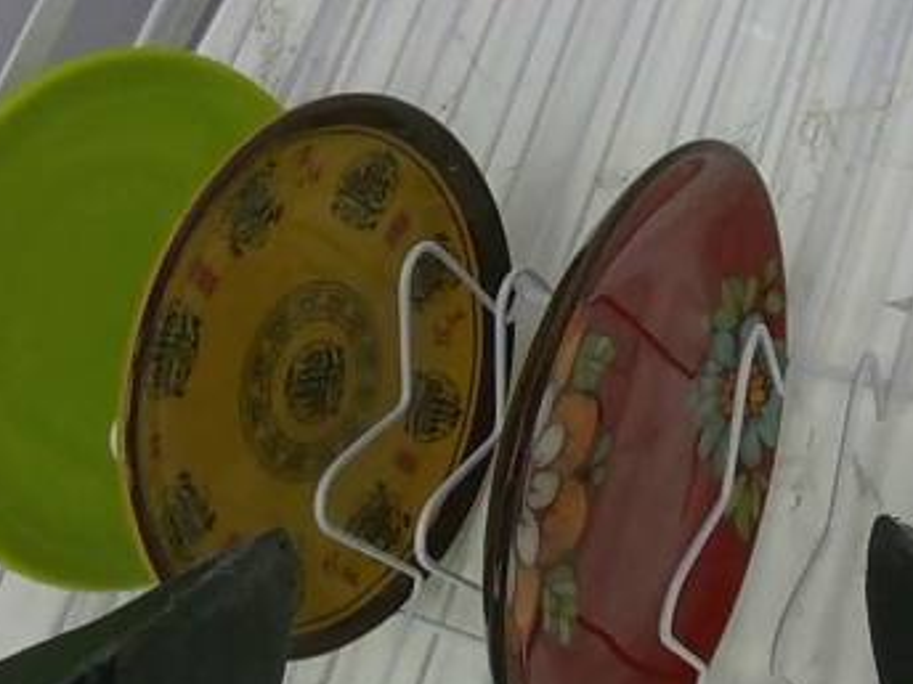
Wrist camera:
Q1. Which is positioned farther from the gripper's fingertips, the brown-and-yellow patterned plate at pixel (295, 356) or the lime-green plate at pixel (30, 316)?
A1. lime-green plate

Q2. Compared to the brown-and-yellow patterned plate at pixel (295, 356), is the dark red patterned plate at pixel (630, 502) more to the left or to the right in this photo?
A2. right

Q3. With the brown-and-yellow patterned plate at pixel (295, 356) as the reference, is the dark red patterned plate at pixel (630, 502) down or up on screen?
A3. down

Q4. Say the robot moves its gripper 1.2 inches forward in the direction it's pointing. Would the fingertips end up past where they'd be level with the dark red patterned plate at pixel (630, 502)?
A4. no

